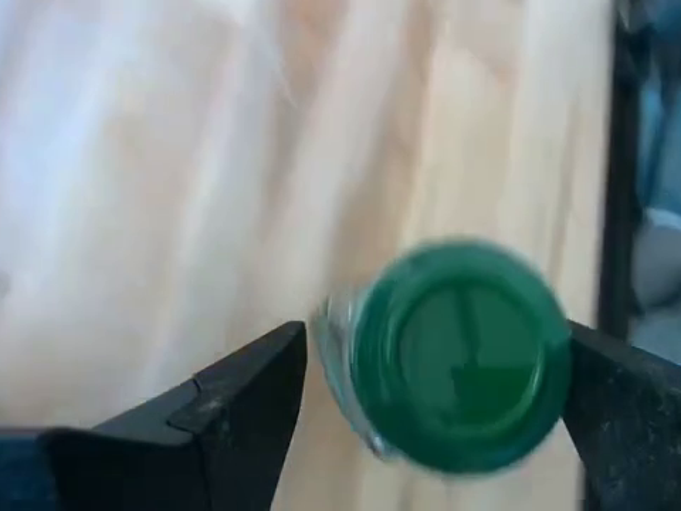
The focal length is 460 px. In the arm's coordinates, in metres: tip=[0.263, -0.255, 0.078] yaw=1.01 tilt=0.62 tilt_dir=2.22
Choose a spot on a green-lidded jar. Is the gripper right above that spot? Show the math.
Green-lidded jar: at (444, 339)
Spot straight below the gripper: (418, 338)
Gap right in the image ≈ -0.003 m
Gap up in the image ≈ -0.002 m
Image right, in the arm's axes = (cos(yaw), sin(yaw)) = (cos(1.01), sin(1.01)) = (0.532, 0.847)
Image up, in the arm's axes = (-sin(yaw), cos(yaw)) = (-0.847, 0.532)
Move = gap right * image right + gap up * image up = -0.003 * (0.532, 0.847) + (-0.002) * (-0.847, 0.532) = (0.000, -0.004) m
Target = tip + move = (0.263, -0.255) + (0.000, -0.004) = (0.263, -0.259) m
Distance to move = sqrt(0.000^2 + (-0.004)^2) = 0.004 m
Lined up (within 0.02 m)? 0.004 < 0.02, so yes
